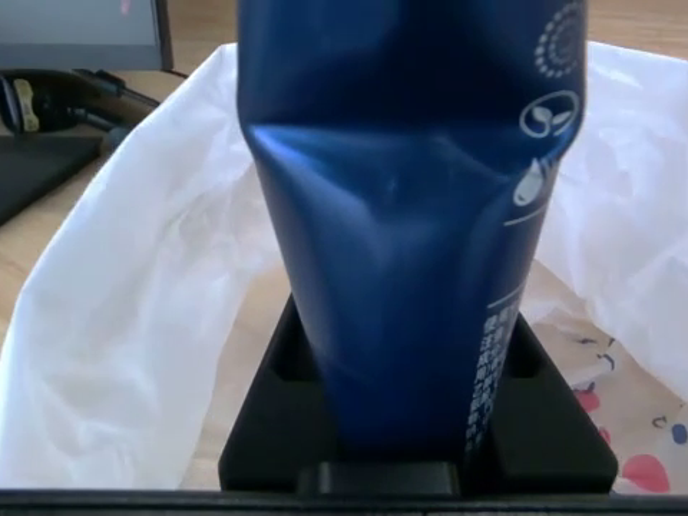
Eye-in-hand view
Euclidean the spot at (625, 65)–the bag seen at (113, 317)	18.1 cm.
Euclidean the spot at (7, 26)–the spot at (86, 424)	32.2 cm.
Euclidean the spot at (27, 85)–the tube seen at (409, 214)	58.2 cm.
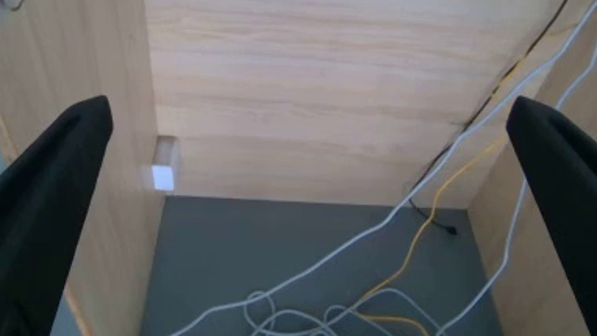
Euclidean the spot at (268, 102)–the spot at (560, 94)	52.7 cm.
Euclidean the spot at (250, 257)–the spot at (244, 322)	13.8 cm.
Euclidean the spot at (352, 188)–the spot at (385, 191)	7.9 cm.
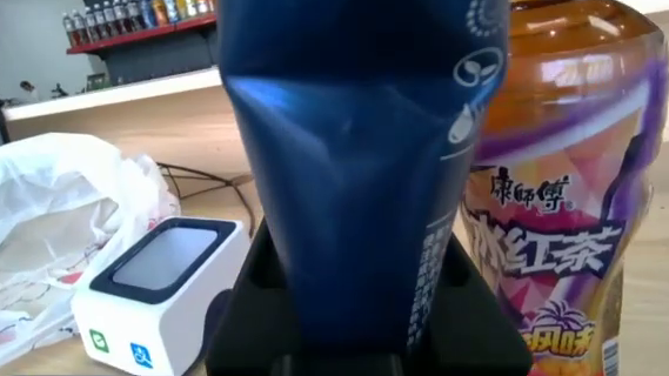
Euclidean the spot at (425, 20)–the spot at (479, 297)	5.7 cm.
Euclidean the spot at (534, 282)–the tea bottle seen at (574, 199)	3.7 cm.
Euclidean the spot at (527, 166)–the spot at (19, 280)	55.1 cm.
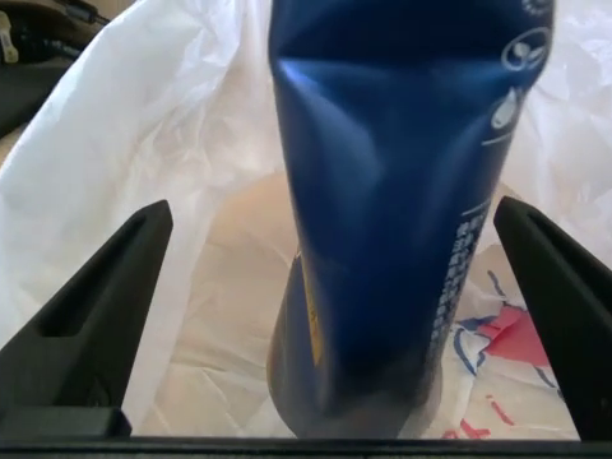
Euclidean the spot at (429, 296)–the spot at (239, 290)	13.0 cm.
Euclidean the spot at (23, 37)–the spot at (258, 79)	43.9 cm.
Euclidean the spot at (274, 431)–the spot at (374, 279)	11.1 cm.
